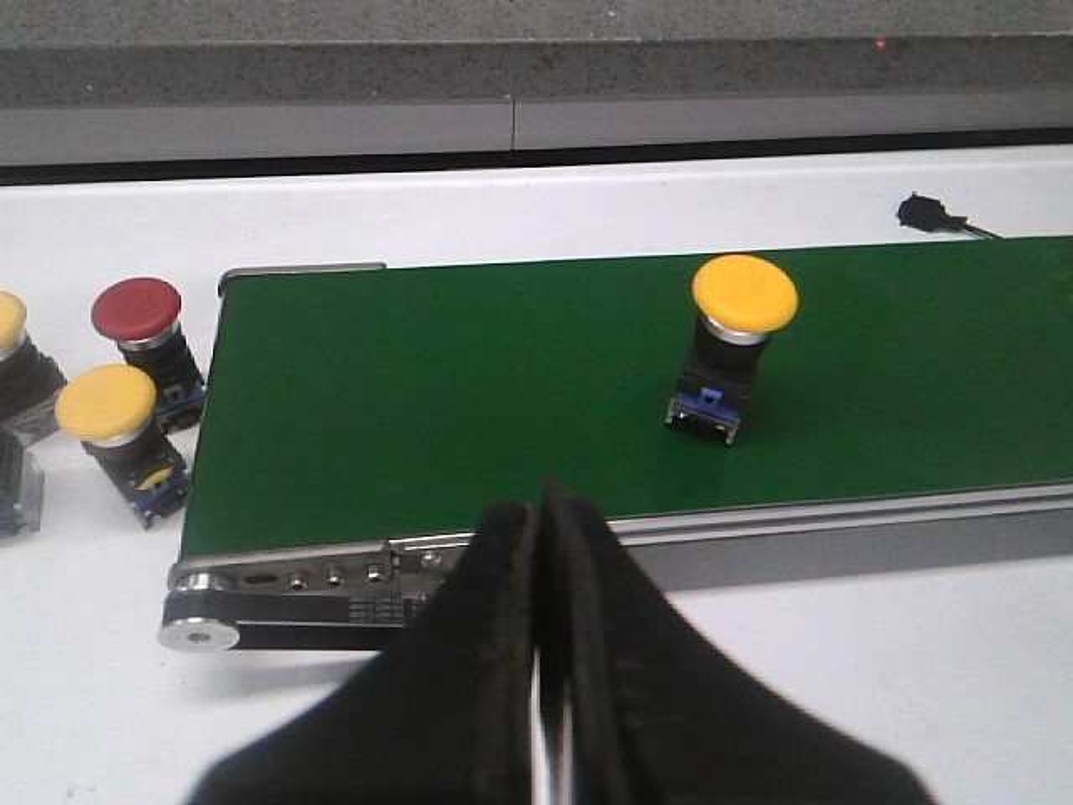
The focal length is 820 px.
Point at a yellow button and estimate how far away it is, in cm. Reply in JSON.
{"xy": [743, 292], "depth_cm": 30.6}
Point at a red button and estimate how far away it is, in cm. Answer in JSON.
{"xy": [136, 309], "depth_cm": 37.6}
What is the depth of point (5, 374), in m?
0.380
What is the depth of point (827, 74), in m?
0.546
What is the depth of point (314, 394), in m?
0.357
